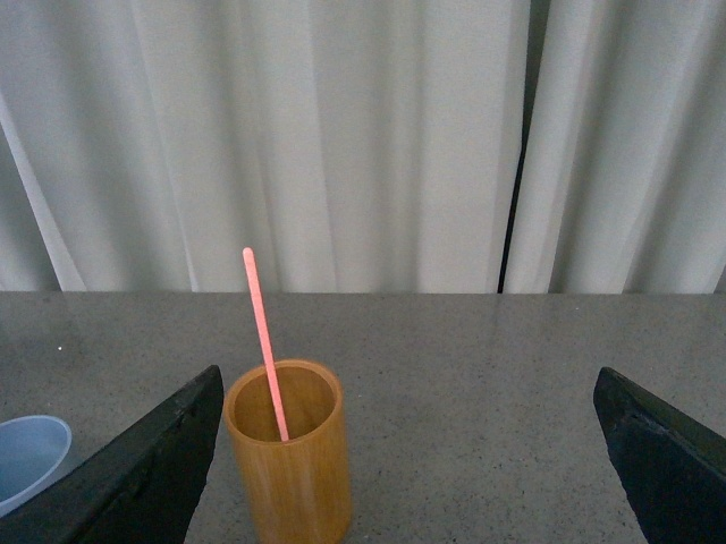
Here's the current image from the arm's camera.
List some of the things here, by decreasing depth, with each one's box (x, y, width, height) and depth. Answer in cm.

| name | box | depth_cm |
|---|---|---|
| white curtain | [0, 0, 726, 292] | 55.6 |
| light blue cup | [0, 415, 78, 102] | 32.6 |
| pink straw | [243, 247, 46, 195] | 31.9 |
| brown cup | [223, 359, 129, 185] | 28.7 |

